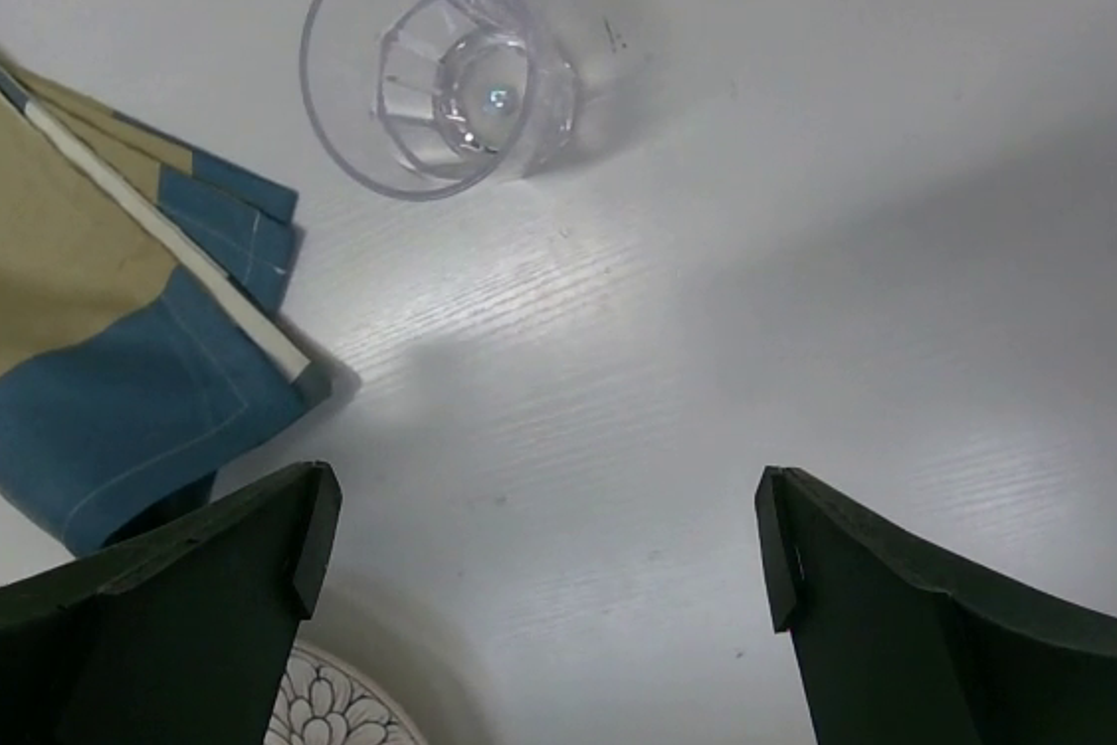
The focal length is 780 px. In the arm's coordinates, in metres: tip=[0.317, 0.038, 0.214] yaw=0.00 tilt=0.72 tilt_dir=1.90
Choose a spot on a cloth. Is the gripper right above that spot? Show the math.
Cloth: at (109, 357)
Spot straight below the gripper: (687, 339)
Error right in the image: about -0.273 m
Error up in the image: about -0.014 m
Image right, in the arm's axes = (cos(yaw), sin(yaw)) = (cos(0.00), sin(0.00)) = (1.000, 0.000)
Image up, in the arm's axes = (-sin(yaw), cos(yaw)) = (0.000, 1.000)
Move = error right * image right + error up * image up = -0.273 * (1.000, 0.000) + (-0.014) * (0.000, 1.000) = (-0.273, -0.014) m
Goal = tip + move = (0.317, 0.038) + (-0.273, -0.014) = (0.044, 0.024) m
Length of the move = sqrt((-0.273)^2 + (-0.014)^2) = 0.273 m
Lined up (within 0.02 m)? 0.273 >= 0.02, so no
